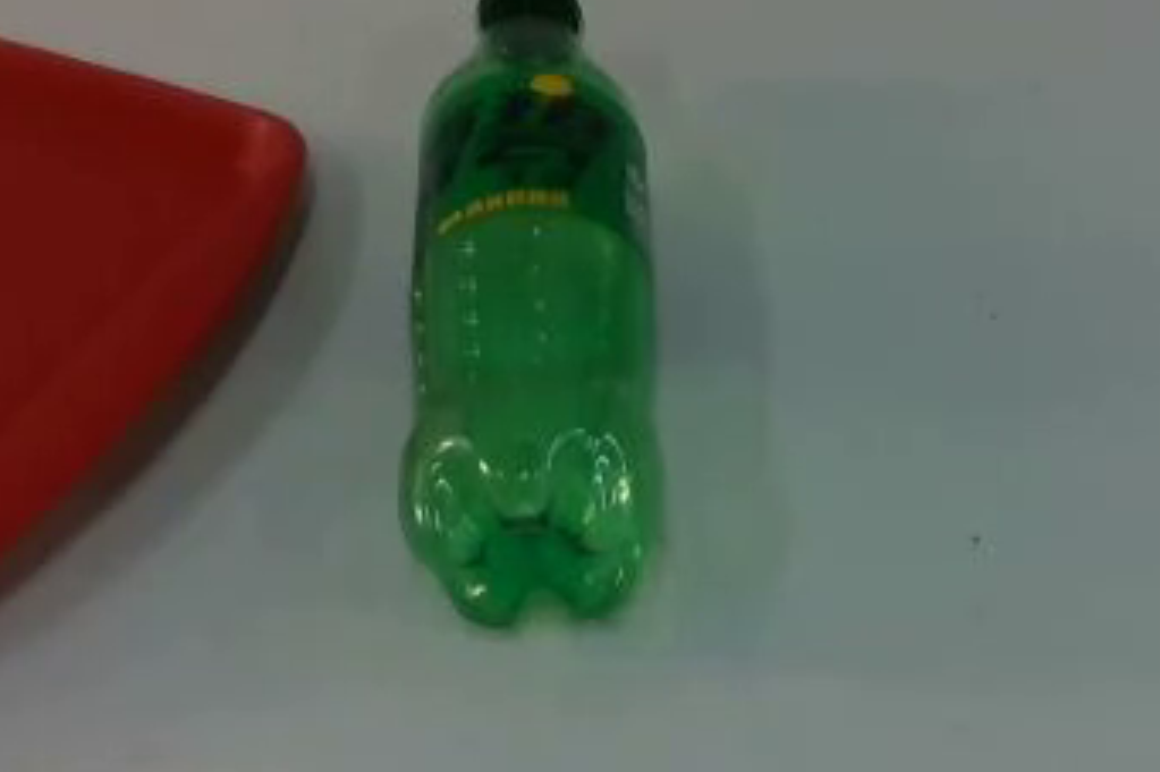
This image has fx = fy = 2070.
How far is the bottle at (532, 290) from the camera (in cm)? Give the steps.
Actual span ≈ 6.0 cm
Edge pixels: (413, 290), (651, 290)
Apparent span = 651 - 413 = 238 px
Distance = focal length · actual span / apparent span = 2070 · 6.0 / 238 = 52.2 cm
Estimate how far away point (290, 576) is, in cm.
52.6
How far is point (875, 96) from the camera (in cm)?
65.9
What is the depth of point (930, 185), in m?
0.630
